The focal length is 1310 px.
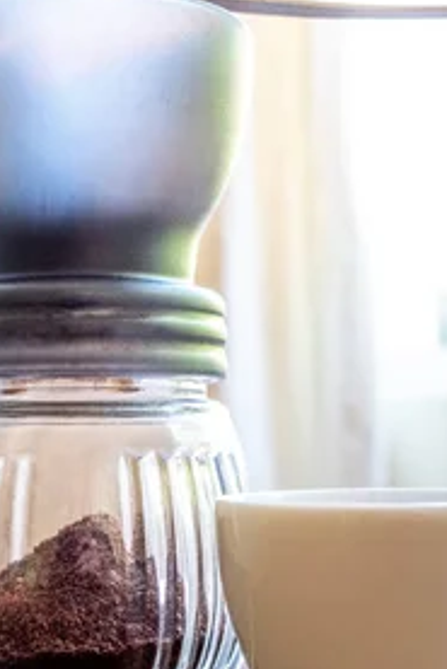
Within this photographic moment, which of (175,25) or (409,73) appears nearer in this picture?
(175,25)

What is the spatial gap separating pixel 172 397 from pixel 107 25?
144mm

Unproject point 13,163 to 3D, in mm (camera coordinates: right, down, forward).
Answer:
(-79, -65, 494)

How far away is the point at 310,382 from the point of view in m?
1.42

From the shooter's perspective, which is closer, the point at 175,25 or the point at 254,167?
the point at 175,25

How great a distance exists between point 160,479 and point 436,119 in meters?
1.01

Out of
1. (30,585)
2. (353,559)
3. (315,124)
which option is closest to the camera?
(353,559)

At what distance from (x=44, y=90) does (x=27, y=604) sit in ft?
0.63

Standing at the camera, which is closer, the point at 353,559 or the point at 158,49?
the point at 353,559

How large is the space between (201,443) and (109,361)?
66mm

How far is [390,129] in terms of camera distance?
1.39 m

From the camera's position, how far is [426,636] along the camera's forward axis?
381 mm

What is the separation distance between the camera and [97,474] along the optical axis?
19.7 inches

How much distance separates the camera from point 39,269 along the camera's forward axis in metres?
0.49

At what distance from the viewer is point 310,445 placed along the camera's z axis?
4.60 ft

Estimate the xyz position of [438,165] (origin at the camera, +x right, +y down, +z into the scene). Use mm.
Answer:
(233, -183, 1449)

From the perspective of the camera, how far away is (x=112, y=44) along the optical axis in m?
0.50

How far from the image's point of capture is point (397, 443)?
1429 millimetres

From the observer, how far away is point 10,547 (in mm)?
503

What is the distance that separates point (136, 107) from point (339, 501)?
169mm

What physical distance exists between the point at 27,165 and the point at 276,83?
1.01 m

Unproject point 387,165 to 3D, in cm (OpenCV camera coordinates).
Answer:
(17, -18, 138)

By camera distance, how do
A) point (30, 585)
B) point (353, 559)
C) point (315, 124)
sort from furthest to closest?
point (315, 124)
point (30, 585)
point (353, 559)
